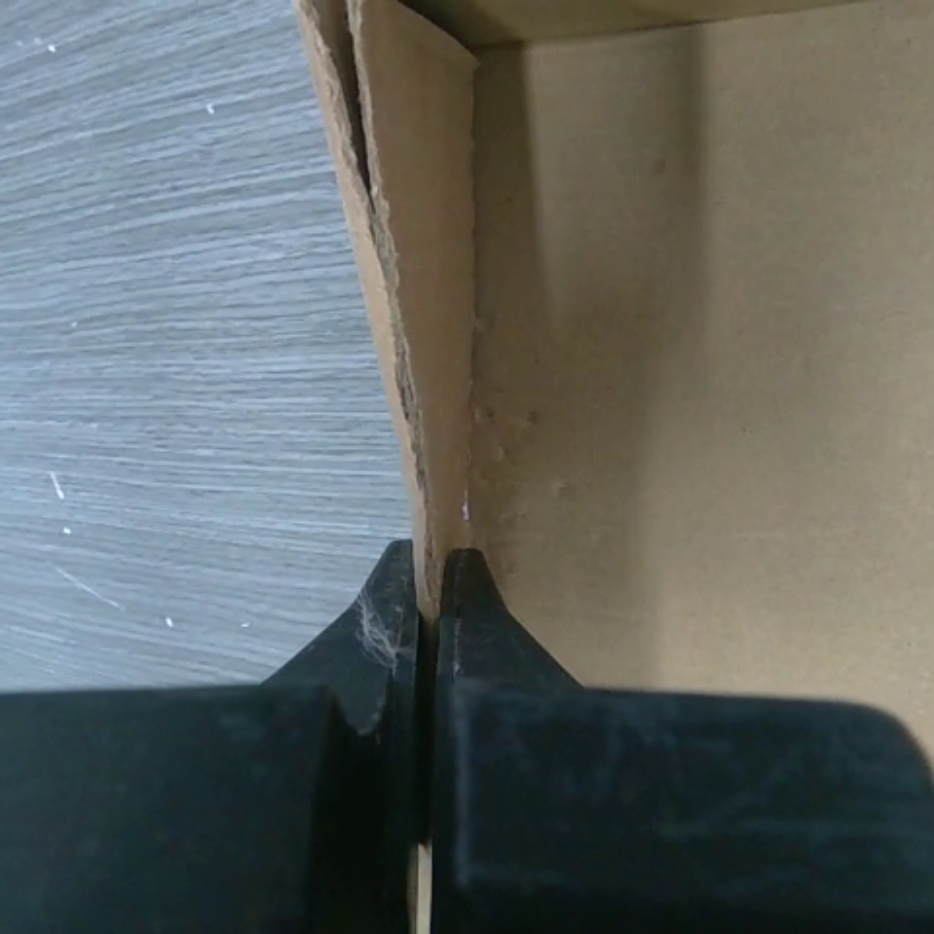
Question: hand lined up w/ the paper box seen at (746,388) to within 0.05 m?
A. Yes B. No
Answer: B.

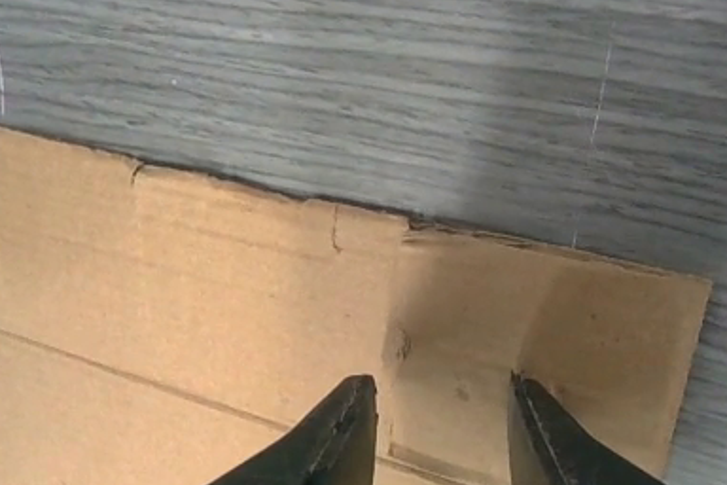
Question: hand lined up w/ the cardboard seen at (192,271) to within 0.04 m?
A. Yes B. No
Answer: B.

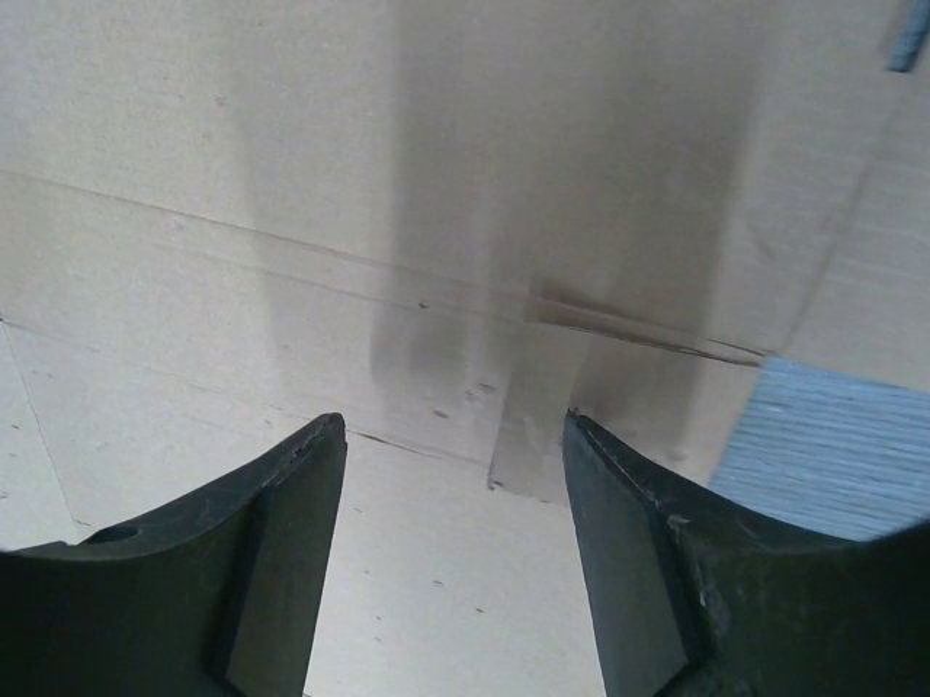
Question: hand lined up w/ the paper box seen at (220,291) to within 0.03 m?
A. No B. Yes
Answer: A.

